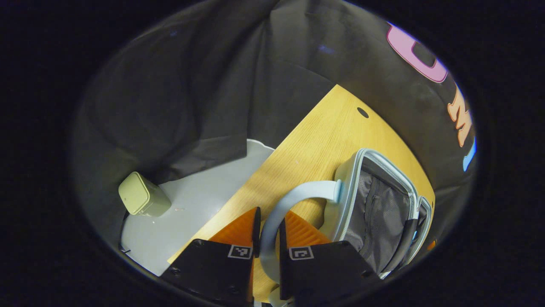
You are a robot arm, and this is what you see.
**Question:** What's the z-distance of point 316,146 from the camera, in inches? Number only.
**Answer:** 8.6

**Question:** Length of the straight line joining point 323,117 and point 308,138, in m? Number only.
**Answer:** 0.095

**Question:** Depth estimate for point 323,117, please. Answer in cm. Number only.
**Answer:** 27.2

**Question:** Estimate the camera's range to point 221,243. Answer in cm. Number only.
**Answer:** 6.4

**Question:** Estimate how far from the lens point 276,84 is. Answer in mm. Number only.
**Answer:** 538

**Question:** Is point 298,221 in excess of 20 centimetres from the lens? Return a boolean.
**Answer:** false

